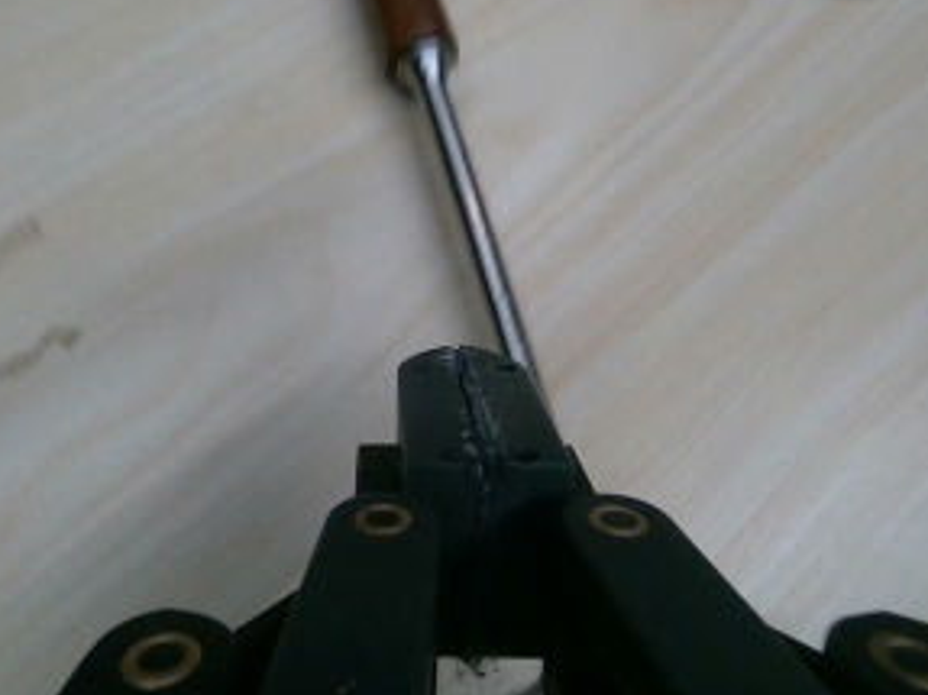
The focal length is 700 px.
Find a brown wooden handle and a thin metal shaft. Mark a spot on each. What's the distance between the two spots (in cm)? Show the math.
Brown wooden handle: pixel (405, 24), depth: about 16.5 cm
Thin metal shaft: pixel (425, 66), depth: about 16.4 cm
Gap across the image: about 1.2 cm
Depth gap = 16.5 - 16.4 = 0.1 cm
Distance = sqrt(gap across the image^2 + depth gap^2) = sqrt(1.2^2 + 0.1^2) = 1.2 cm
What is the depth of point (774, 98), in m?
0.177
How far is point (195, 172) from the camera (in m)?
0.161
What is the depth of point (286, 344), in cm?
15.1
